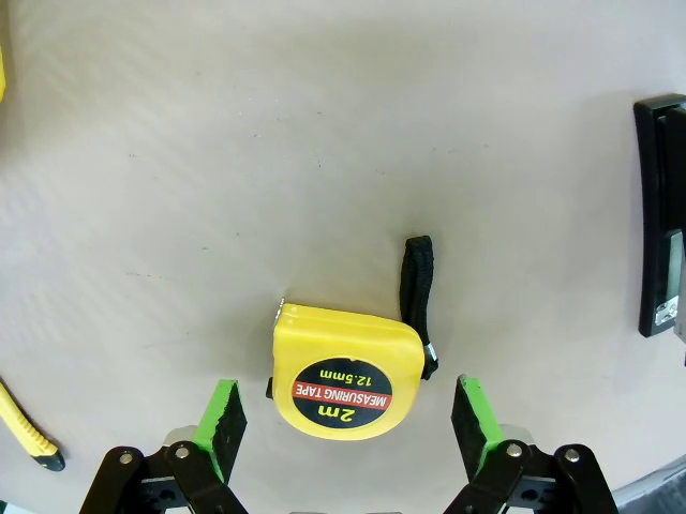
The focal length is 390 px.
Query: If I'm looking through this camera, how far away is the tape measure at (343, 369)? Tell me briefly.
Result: The tape measure at (343, 369) sits about 132mm away.
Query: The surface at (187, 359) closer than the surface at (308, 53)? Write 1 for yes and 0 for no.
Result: 0
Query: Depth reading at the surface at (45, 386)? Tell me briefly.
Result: The surface at (45, 386) sits about 176mm away.
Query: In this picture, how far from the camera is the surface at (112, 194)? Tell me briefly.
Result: About 144mm.
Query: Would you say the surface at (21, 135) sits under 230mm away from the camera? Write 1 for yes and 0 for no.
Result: 1
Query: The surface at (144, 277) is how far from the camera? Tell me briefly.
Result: 160mm.
